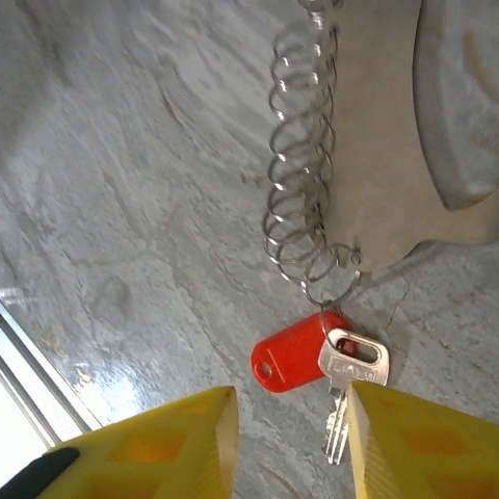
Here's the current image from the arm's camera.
Say the move that gets the fingers lined up with the plate at 381,136. I need it in inches. Say it as you would aloud.

right: one inch and up: two inches

Is the key at 351,368 less than 3.2 inches from where the fingers end? Return a boolean.

true

Tell me the distance from the camera to the plate at 381,136. I need it in inches. Say it as you would aloud.

five inches

